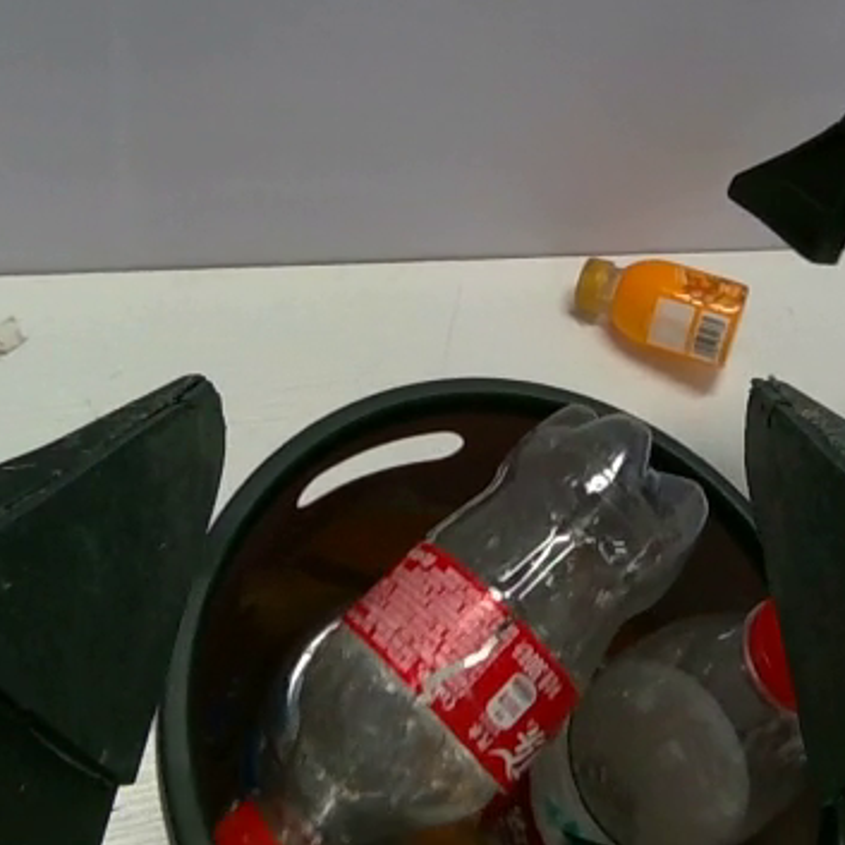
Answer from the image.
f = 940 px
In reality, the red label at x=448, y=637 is 3.0 centimetres wide.
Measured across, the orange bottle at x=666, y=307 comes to 6.2 centimetres.
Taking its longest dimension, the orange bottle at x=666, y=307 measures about 11.4 centimetres.
